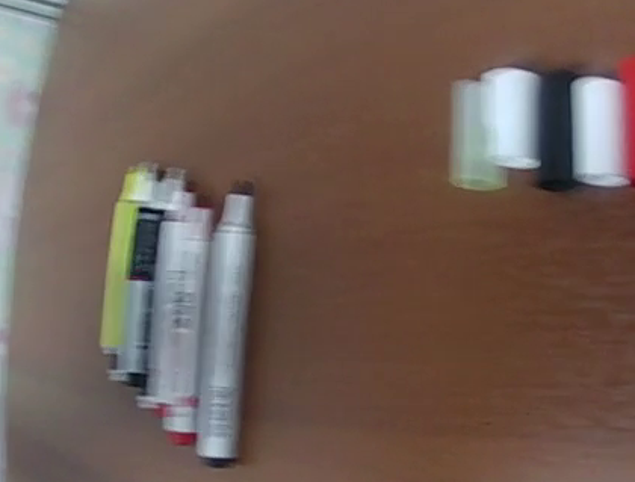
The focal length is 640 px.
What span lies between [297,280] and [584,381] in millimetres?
142

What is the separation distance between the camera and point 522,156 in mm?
195

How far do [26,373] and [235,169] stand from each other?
407 mm

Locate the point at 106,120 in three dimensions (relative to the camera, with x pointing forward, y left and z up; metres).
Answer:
(0.515, 0.181, 0.105)

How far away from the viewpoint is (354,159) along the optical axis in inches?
10.63

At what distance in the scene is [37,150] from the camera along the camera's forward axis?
695 millimetres

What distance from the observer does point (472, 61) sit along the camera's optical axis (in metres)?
0.23

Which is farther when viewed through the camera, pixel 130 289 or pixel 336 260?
pixel 130 289

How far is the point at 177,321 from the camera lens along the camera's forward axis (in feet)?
1.08

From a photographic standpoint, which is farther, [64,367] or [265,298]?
[64,367]

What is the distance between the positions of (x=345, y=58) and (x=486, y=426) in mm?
176

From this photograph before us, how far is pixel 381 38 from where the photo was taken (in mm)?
272

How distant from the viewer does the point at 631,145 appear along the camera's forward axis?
165 mm

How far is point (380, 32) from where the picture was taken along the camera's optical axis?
27.3cm

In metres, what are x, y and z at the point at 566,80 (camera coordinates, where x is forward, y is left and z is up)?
(0.186, -0.076, 0.052)

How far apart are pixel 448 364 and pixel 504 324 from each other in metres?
0.03

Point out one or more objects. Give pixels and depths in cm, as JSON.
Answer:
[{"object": "loose pens", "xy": [176, 312], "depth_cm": 33.4}]

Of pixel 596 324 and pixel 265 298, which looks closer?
pixel 596 324
